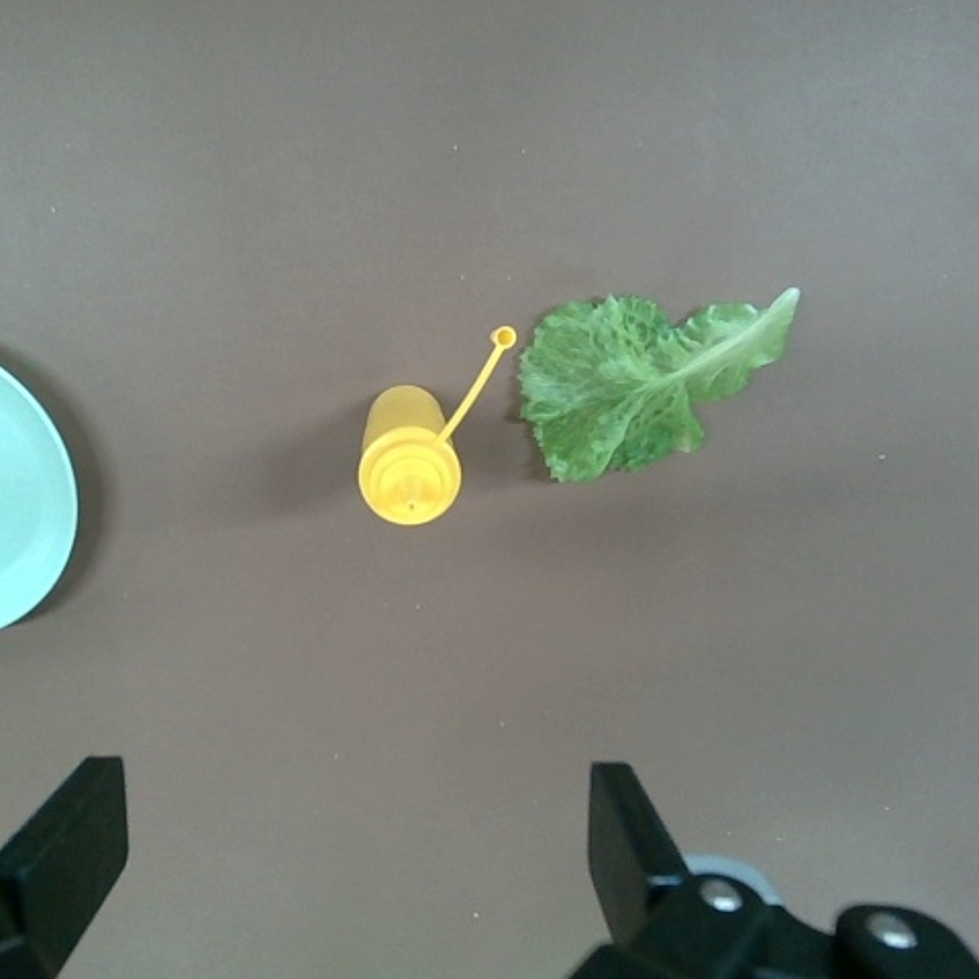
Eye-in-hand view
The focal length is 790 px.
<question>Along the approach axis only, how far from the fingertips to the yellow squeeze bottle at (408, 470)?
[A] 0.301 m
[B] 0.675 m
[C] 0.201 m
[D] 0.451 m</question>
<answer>[C] 0.201 m</answer>
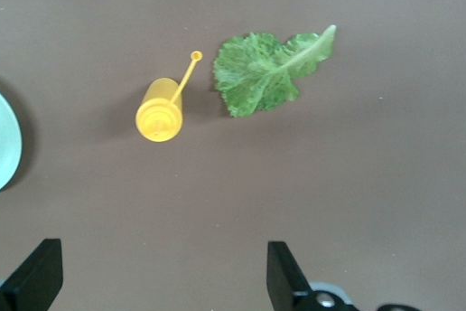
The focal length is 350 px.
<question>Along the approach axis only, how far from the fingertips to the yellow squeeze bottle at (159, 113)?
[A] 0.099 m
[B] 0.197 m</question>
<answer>[B] 0.197 m</answer>
